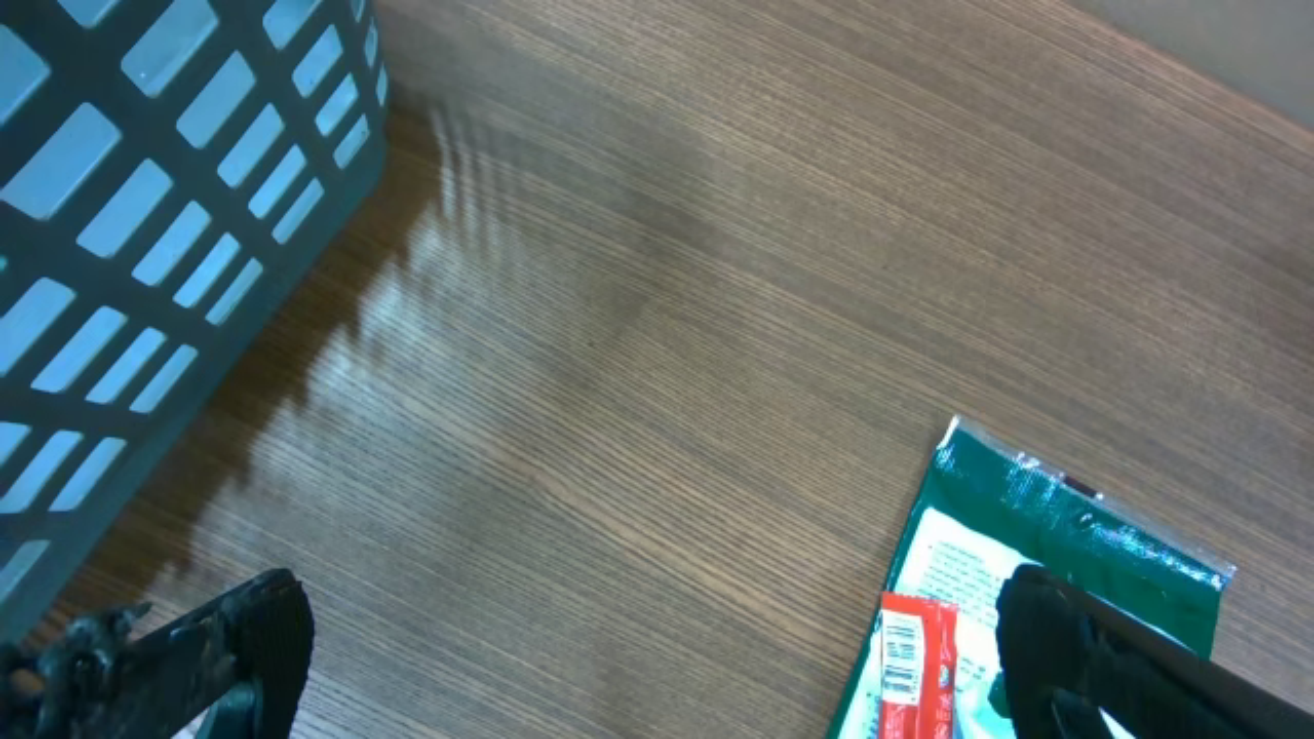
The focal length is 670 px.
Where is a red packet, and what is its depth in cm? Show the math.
Location: (918, 653)
Edge pixels: (882, 666), (956, 667)
Apparent size = sqrt((956 - 882)^2 + (667 - 666)^2) = 74 px
Actual size: about 3.1 cm
Distance = focal length * actual size / apparent size = 670 * 3.1 / 74 = 28.1 cm
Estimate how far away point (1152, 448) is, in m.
0.312
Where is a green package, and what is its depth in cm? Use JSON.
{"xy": [1007, 514], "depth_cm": 29.3}
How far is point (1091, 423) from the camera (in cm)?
31.2
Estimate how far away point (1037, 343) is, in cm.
32.1
